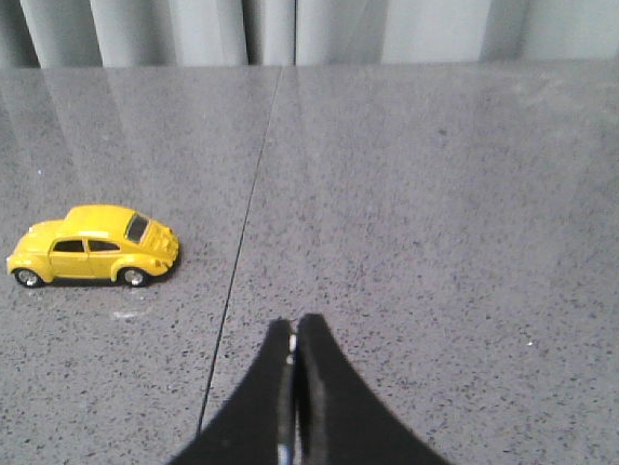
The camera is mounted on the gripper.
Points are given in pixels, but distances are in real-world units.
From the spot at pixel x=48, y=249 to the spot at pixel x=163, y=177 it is 0.134 m.
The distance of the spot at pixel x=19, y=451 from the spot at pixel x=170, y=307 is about 0.106 m.
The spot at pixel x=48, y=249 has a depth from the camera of 0.329 m.
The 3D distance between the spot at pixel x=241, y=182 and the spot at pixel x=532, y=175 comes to 0.236 m.
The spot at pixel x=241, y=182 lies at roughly 0.437 m from the camera.
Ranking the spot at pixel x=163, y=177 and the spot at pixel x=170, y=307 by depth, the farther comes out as the spot at pixel x=163, y=177.
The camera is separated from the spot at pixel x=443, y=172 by 0.443 m.
